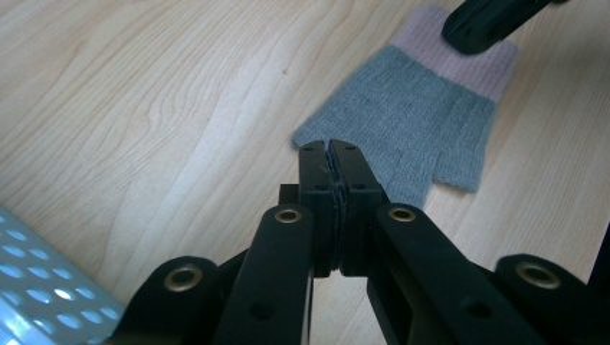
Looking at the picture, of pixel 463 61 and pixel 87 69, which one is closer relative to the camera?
pixel 87 69

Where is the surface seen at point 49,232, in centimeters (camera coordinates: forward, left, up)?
(17.2, 14.2, -3.3)

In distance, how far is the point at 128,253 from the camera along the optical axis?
0.563ft

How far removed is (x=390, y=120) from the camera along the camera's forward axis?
20.7 centimetres

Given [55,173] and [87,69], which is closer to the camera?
[55,173]

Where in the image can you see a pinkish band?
(458, 58)

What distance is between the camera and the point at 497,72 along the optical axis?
23.3 cm

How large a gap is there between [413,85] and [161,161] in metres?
0.172

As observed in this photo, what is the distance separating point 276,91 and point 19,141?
15.9cm

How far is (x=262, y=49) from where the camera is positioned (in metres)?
0.221

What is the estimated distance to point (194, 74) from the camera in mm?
210

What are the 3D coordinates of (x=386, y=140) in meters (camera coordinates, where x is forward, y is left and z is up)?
(0.203, -0.053, 0.021)

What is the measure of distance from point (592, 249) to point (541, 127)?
0.284 ft

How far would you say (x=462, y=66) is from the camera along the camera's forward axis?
0.749ft

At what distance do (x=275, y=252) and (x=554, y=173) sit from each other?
231 millimetres

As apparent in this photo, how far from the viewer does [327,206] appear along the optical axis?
0.086 m

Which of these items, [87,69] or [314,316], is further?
[87,69]

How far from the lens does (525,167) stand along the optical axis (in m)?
0.212
